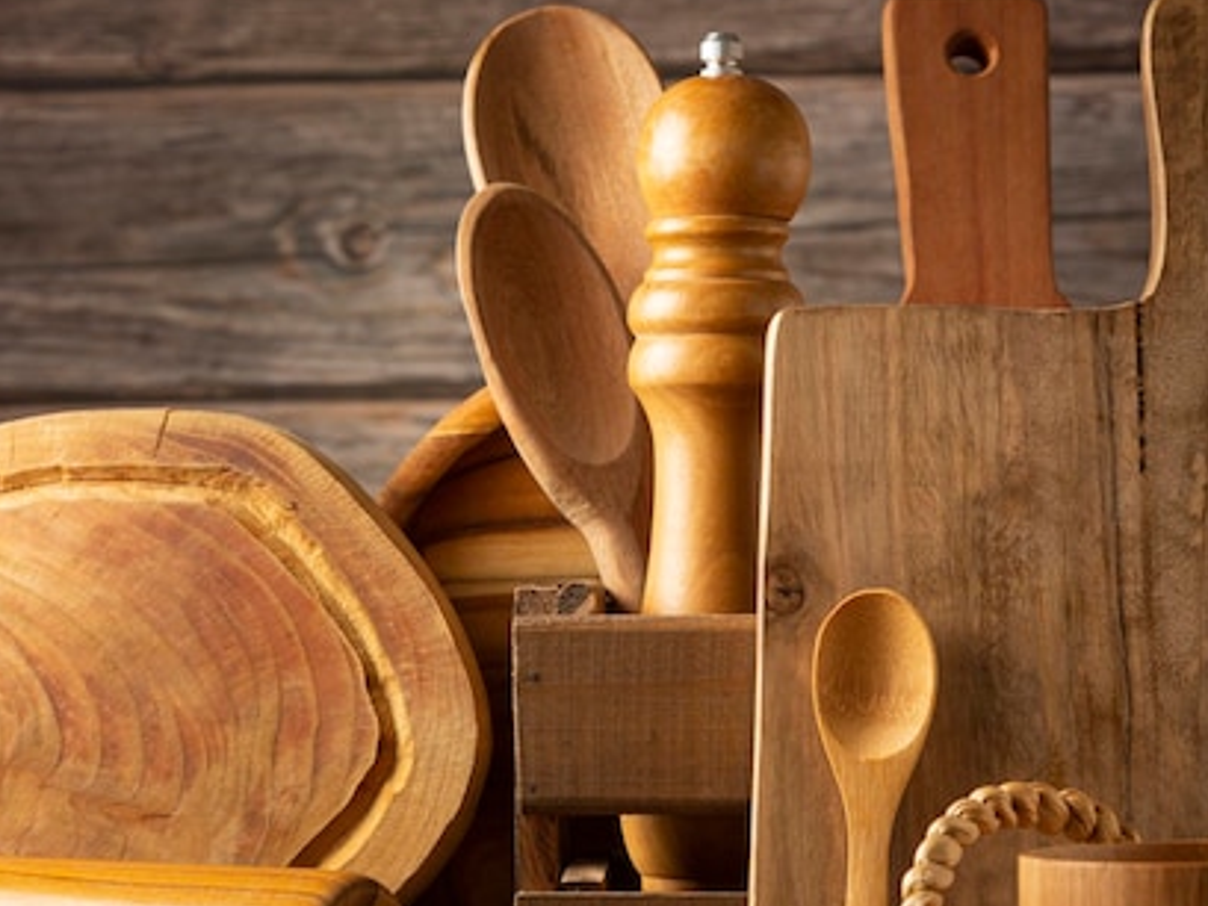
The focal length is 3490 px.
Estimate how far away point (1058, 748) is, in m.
1.105
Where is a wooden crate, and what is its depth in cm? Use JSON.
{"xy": [621, 768], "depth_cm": 114.6}
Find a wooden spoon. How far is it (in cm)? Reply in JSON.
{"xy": [869, 774], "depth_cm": 109.6}
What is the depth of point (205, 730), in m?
1.297
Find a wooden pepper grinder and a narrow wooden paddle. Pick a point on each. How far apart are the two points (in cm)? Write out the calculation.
Wooden pepper grinder: pixel (707, 376), depth ≈ 118.1 cm
Narrow wooden paddle: pixel (970, 149), depth ≈ 118.3 cm
Gap in the image plane ≈ 11.8 cm
Depth gap = 118.3 - 118.1 = 0.2 cm
Total distance = sqrt(gap in the image plane^2 + depth gap^2) = sqrt(11.8^2 + 0.2^2) = 11.8 cm
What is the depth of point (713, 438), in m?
1.194
